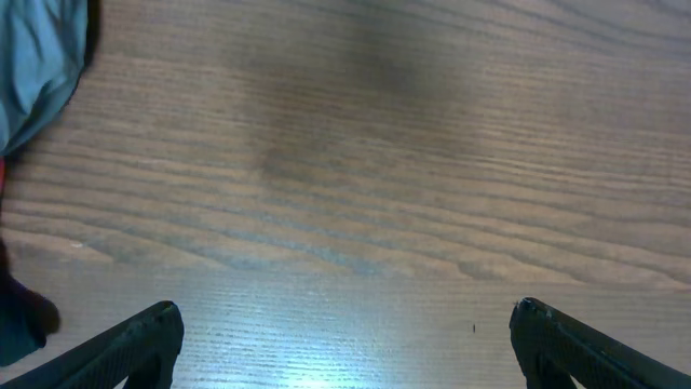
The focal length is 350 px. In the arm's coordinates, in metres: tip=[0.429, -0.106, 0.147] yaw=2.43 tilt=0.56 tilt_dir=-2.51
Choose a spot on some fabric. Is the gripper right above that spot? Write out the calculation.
Fabric: pixel (41, 23)
Where the gripper would land: (315, 262)
Gap right in the image ≈ -0.162 m
Gap up in the image ≈ 0.140 m
Image right, in the arm's axes = (cos(yaw), sin(yaw)) = (cos(2.43), sin(2.43)) = (-0.757, 0.653)
Image up, in the arm's axes = (-sin(yaw), cos(yaw)) = (-0.653, -0.757)
Move = gap right × image right + gap up × image up = -0.162 × (-0.757, 0.653) + 0.140 × (-0.653, -0.757) = (0.031, -0.212) m
New position = tip + move = (0.429, -0.106) + (0.031, -0.212) = (0.460, -0.318) m
Distance to move = √(0.031² + (-0.212)²) = 0.214 m
Lined up (within 0.02 m)? 0.214 ≥ 0.02, so no
